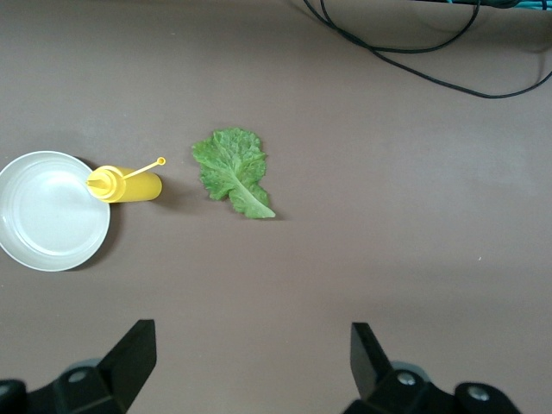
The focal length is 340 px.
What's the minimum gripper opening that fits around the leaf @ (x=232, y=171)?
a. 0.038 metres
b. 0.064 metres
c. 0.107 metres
c.
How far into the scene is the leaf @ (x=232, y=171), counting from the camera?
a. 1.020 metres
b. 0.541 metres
b.
